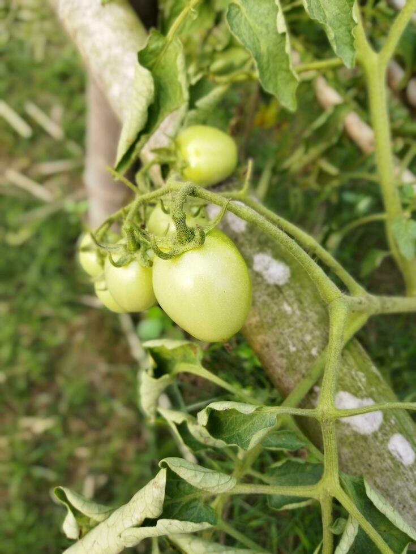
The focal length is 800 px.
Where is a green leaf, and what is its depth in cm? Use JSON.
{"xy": [162, 95], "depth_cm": 44.7}
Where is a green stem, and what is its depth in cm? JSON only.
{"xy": [275, 235], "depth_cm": 38.2}
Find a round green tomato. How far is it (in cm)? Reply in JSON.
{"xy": [205, 289], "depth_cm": 37.4}
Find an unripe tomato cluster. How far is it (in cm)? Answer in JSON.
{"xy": [188, 273], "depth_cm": 37.4}
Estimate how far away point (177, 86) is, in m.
0.447
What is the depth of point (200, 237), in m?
0.372
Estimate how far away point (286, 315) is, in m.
0.462
